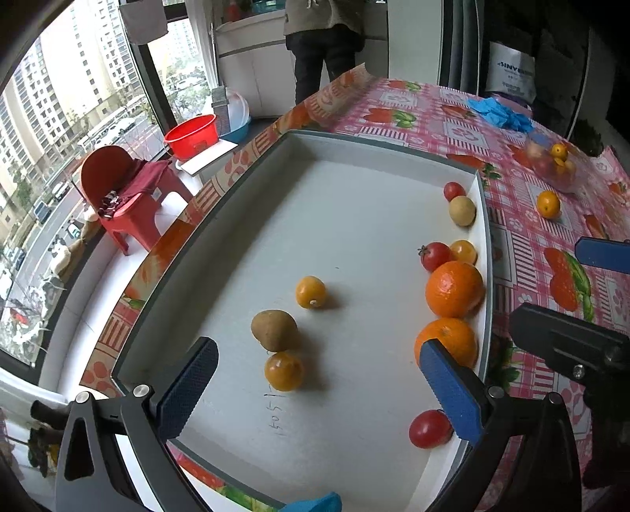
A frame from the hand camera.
(1) Could you estimate how far the red chair at [136, 220] is from the camera?
Solution: 74.6 cm.
(2) How far from the kiwi at [274, 330] is the spot at pixel [247, 203]?
Solution: 13.2 cm.
(3) What distance is there between the red chair at [136, 220] and the spot at pixel [355, 349]?
Solution: 98.0 cm.
(4) So how far away from us is the white tray at [354, 189] in this picture?
Solution: 22.3 cm.
(5) How much further from the camera does the spot at pixel [247, 203] appear to be than the kiwi at [274, 330]?
Solution: 8.3 cm.
